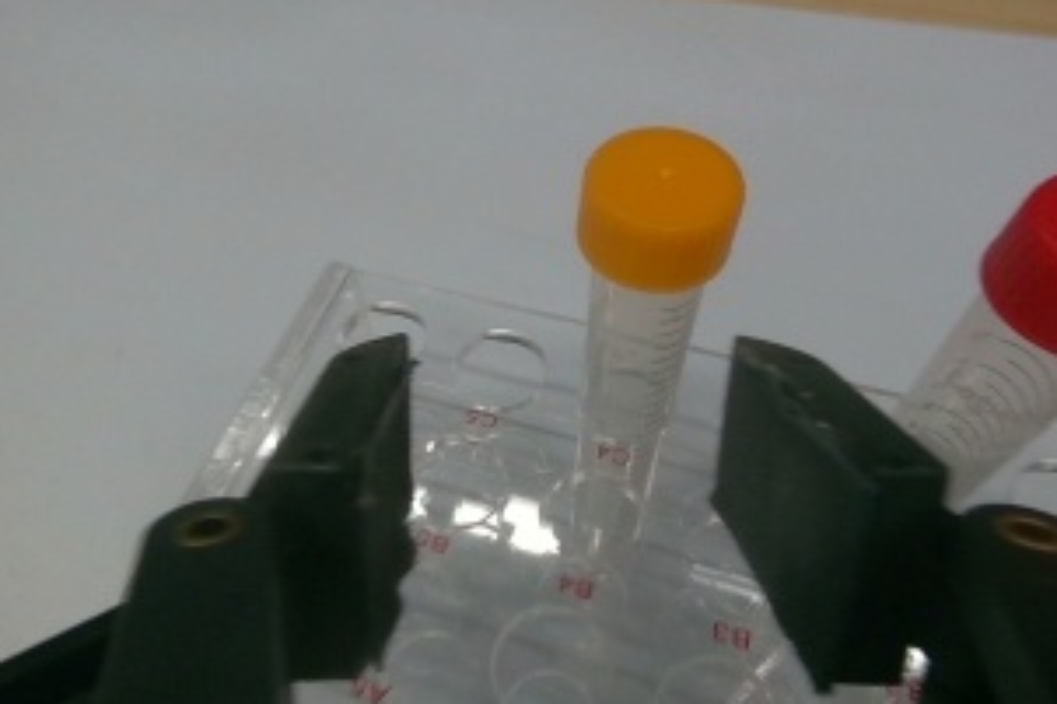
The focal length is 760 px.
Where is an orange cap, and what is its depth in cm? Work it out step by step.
Pixel: (666, 183)
Opposite edges: (581, 198), (737, 221)
Size in pixels = √((737 − 581)² + (221 − 198)²) = 158 px
True size ≈ 2.0 cm
Distance from the camera = focal length × true size / size in pixels = 760 × 2.0 / 158 = 9.6 cm
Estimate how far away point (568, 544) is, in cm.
13.0
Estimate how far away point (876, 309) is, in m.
0.233
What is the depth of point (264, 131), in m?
0.301
